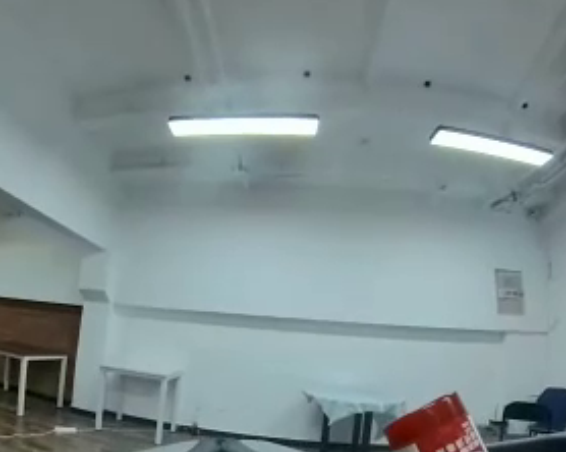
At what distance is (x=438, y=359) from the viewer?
138.00 inches

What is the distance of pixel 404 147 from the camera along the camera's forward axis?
11.962 ft

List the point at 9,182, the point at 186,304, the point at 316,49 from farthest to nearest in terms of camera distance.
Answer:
the point at 186,304 > the point at 316,49 > the point at 9,182

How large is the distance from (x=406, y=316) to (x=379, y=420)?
1282mm

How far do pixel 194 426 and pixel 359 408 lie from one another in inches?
81.11

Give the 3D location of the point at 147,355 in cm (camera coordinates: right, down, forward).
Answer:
(-166.1, 159.9, 334.4)

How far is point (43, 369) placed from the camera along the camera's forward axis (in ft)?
10.381

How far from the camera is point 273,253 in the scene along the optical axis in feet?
12.377

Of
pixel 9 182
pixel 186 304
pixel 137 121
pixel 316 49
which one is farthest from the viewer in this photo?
pixel 186 304

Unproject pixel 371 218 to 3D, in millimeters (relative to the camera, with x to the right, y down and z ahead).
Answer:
(1122, -104, 3991)

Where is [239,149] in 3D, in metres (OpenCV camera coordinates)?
(-0.505, -0.930, 3.719)

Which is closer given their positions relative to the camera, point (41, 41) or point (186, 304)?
point (41, 41)

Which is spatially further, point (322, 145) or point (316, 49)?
point (322, 145)

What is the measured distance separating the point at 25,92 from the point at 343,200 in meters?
3.667

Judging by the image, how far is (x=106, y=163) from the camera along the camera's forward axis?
3.572 meters

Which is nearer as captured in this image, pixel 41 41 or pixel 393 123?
pixel 41 41

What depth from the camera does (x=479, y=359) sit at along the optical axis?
3.535 m

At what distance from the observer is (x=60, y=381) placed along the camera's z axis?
9.962ft

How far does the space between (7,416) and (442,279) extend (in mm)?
5484

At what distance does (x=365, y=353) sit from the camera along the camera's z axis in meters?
3.489

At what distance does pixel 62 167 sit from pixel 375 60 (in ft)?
10.407

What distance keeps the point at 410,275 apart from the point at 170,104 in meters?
3.348

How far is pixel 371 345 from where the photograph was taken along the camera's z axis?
3.523 meters
